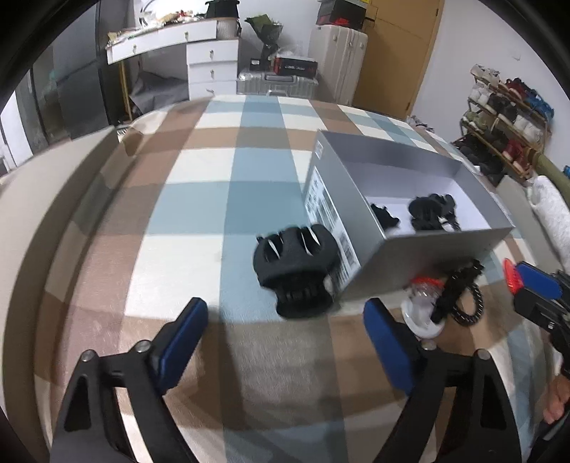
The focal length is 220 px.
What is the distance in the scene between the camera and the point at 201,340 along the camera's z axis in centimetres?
10.6

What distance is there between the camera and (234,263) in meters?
0.139

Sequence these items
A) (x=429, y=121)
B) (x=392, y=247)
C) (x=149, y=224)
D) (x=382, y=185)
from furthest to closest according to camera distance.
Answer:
(x=429, y=121) → (x=382, y=185) → (x=149, y=224) → (x=392, y=247)

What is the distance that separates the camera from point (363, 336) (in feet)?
0.389

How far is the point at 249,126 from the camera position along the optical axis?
0.869 feet

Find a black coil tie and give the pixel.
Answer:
(463, 302)

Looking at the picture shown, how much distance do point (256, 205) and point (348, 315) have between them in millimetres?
107

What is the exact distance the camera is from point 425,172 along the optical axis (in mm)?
178

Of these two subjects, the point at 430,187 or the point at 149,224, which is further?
the point at 430,187

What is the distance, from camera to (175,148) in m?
0.218

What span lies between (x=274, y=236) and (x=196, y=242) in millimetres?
60

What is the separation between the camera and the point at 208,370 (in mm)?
97

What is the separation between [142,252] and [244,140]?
0.177m

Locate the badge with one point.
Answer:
(510, 276)

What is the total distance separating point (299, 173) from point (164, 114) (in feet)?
0.856

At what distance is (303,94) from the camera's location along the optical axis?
1069 millimetres

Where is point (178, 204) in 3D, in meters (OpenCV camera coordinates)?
(-0.088, -0.032, 0.164)

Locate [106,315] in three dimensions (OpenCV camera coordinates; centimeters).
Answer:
(-11.5, 4.7, 10.0)
